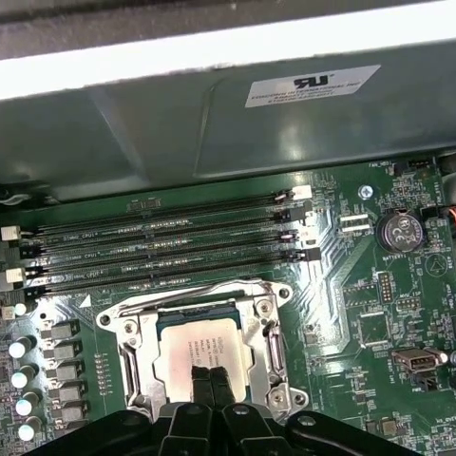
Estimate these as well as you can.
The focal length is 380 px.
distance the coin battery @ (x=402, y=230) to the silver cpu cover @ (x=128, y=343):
15.4 cm
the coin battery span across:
2.3 cm
